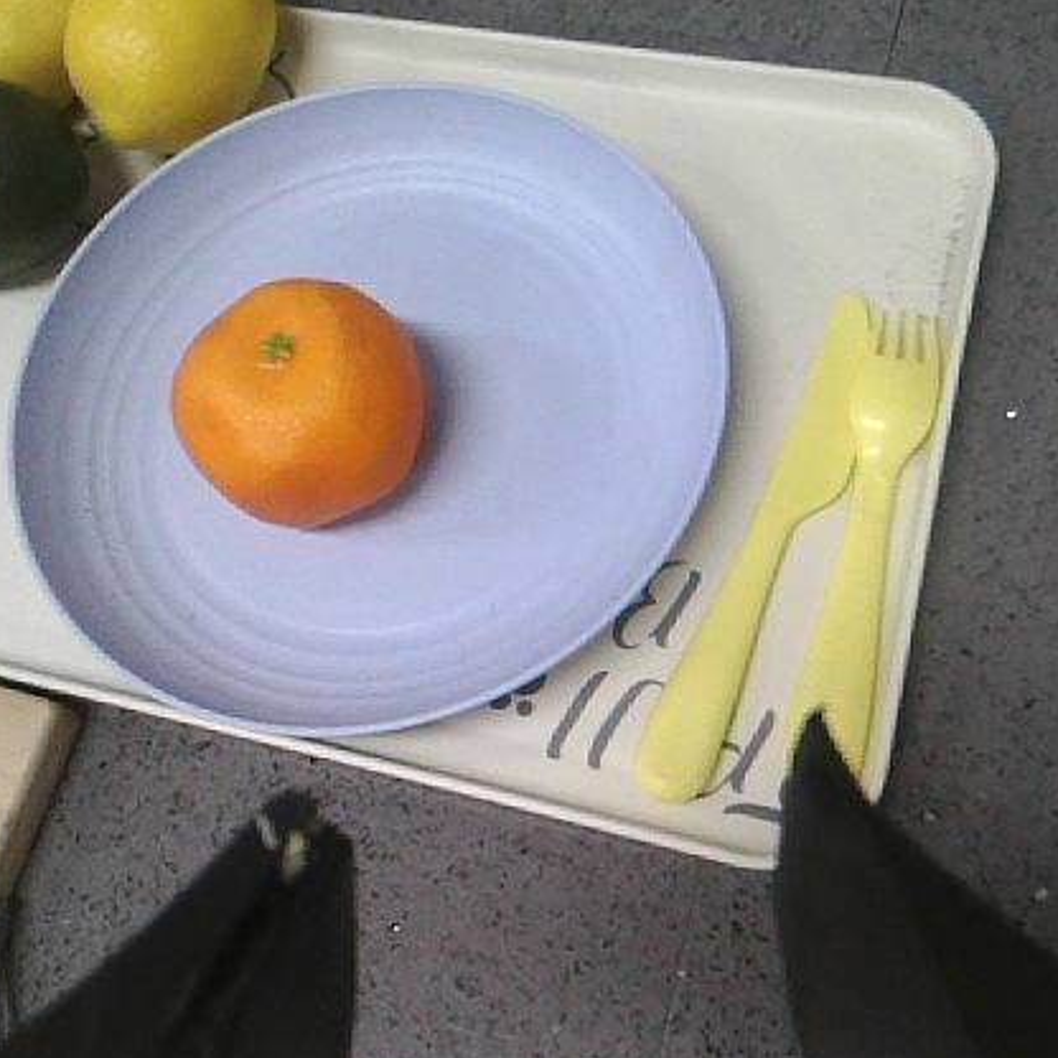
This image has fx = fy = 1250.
Question: After a top-bottom mirror of this image, would the part of the tray at (820, 181) sit in the right or left half?
1) right
2) left
Answer: 1)

Question: Is the tray at (820, 181) neither right of the centre nor in the exact middle of the photo?
1) no
2) yes
Answer: 1)

